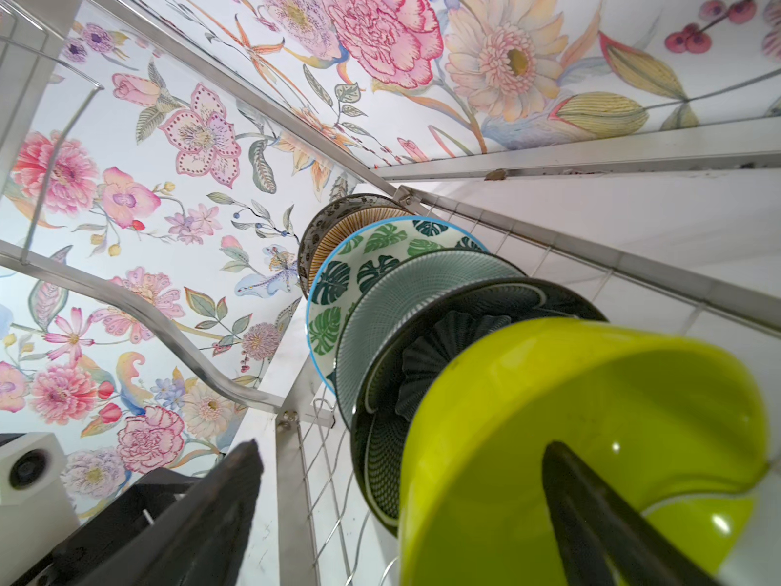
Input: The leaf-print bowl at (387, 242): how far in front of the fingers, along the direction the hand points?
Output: 5.1 inches
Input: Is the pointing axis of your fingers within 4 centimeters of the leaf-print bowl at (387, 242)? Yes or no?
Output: yes
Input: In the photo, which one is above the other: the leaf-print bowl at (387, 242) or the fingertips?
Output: the leaf-print bowl at (387, 242)
